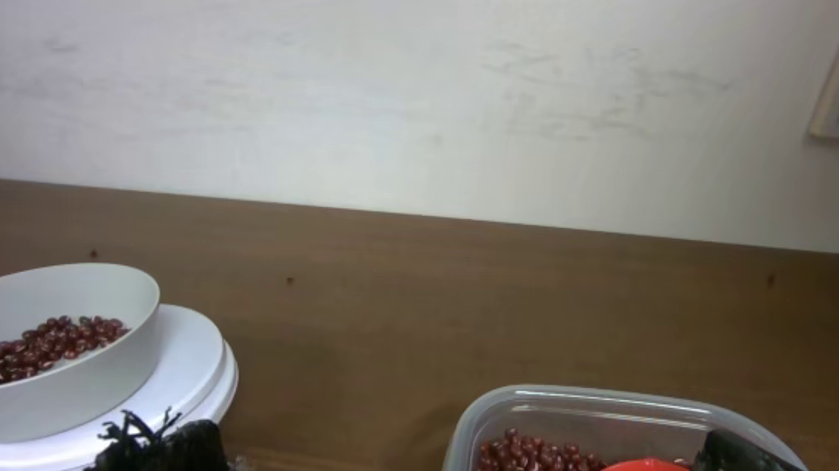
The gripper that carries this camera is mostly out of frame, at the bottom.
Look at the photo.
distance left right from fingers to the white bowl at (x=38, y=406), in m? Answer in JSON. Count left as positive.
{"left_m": 0.207}
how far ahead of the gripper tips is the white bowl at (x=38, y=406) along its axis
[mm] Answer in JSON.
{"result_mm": 113}
